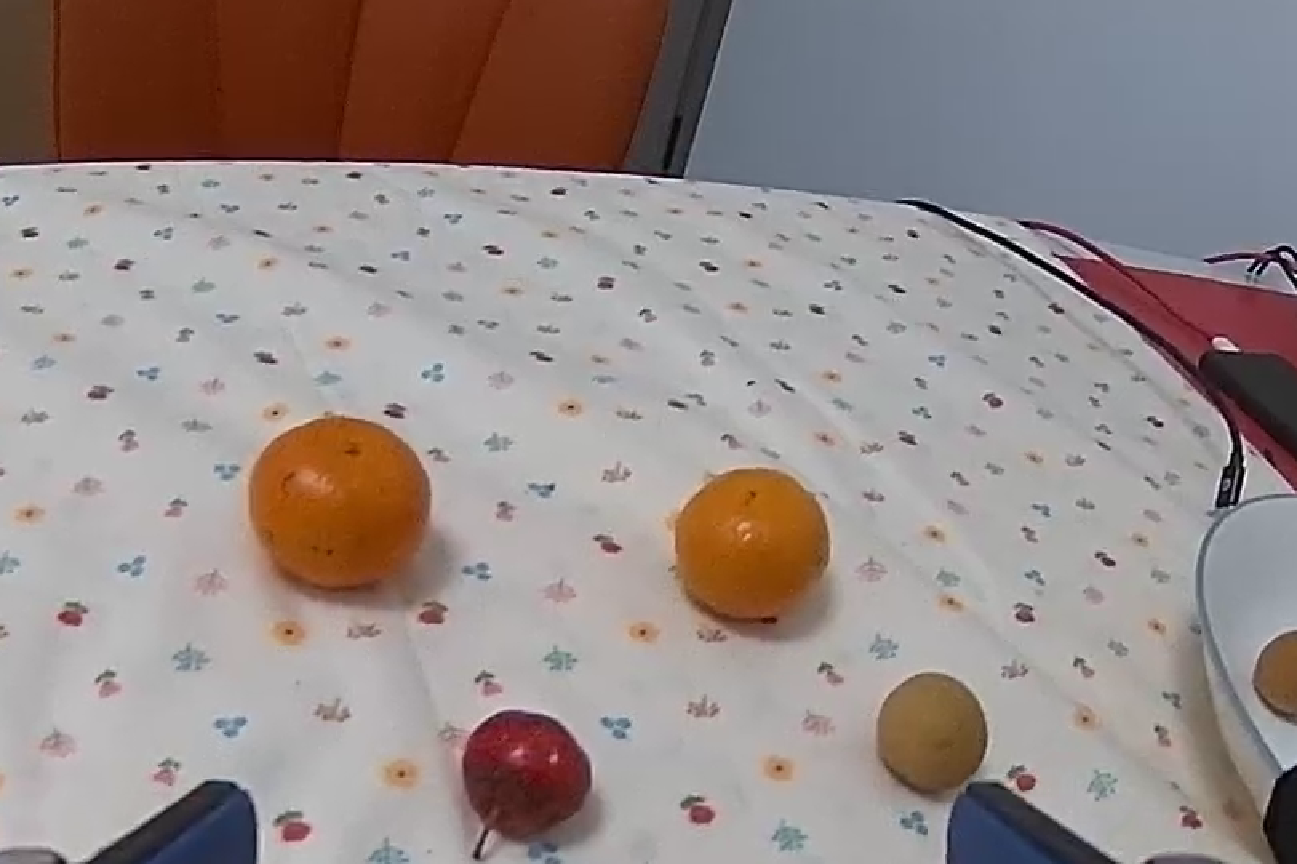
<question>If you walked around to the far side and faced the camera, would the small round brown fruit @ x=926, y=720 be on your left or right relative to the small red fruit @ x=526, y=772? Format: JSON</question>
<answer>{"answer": "left"}</answer>
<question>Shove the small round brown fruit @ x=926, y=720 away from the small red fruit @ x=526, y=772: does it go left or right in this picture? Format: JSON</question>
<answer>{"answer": "right"}</answer>
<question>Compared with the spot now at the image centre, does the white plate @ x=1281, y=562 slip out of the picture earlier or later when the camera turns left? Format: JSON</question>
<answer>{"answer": "earlier"}</answer>
